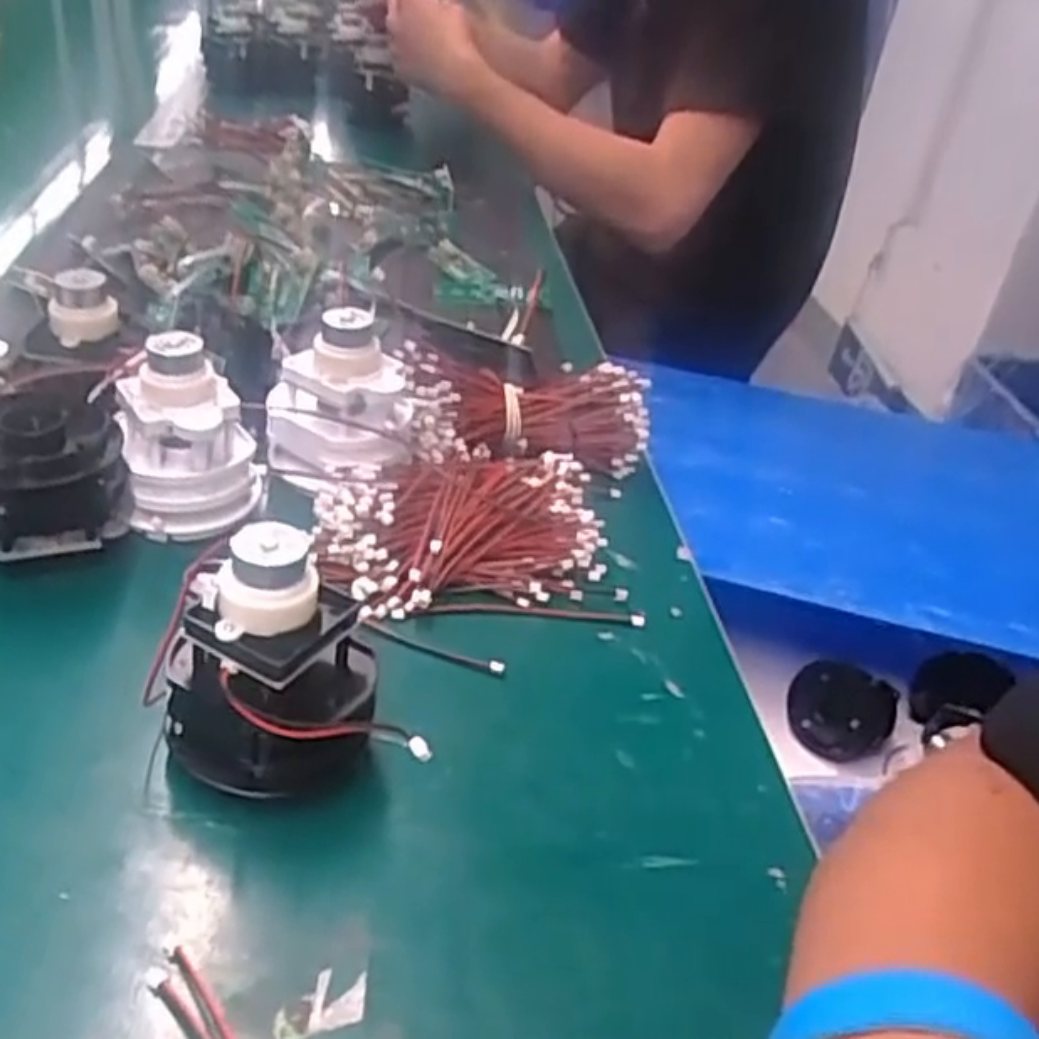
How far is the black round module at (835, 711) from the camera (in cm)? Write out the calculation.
Opposite edges: (786, 711), (897, 711)
Physical size ≈ 8.4 cm
Size in pixels = 897 - 786 = 111 px
Focal length ≈ 1030 px
Depth = focal length · physical size / size in pixels = 1030 · 8.4 / 111 = 77.9 cm
